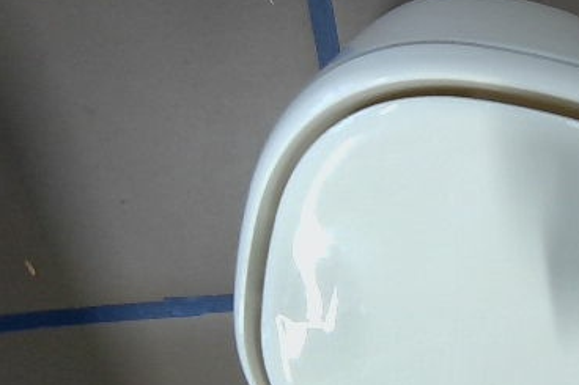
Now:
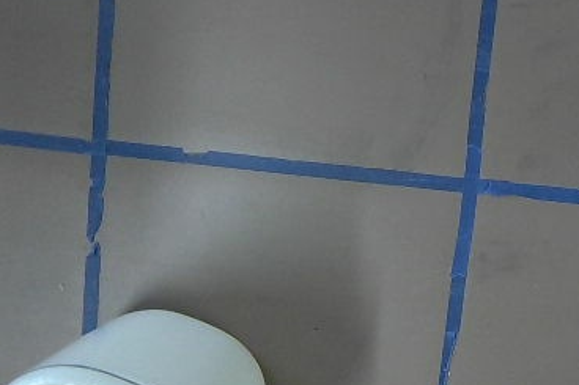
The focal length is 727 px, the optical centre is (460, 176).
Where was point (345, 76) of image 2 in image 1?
out of view
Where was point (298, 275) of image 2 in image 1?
out of view
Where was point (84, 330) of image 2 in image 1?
[322, 64]
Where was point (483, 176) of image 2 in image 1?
out of view
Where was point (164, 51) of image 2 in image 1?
out of view
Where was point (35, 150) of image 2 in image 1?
out of view
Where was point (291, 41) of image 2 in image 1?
out of view
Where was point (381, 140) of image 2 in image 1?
out of view
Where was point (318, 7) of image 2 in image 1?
out of view
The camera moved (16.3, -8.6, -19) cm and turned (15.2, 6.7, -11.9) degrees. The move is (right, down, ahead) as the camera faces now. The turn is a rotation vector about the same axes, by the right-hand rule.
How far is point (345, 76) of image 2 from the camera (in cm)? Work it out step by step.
Match in image 1: out of view, so can't triangulate
Depth by eye ~ 46.7 cm
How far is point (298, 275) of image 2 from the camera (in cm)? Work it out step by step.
Match in image 1: out of view, so can't triangulate
Depth by eye ~ 48.6 cm
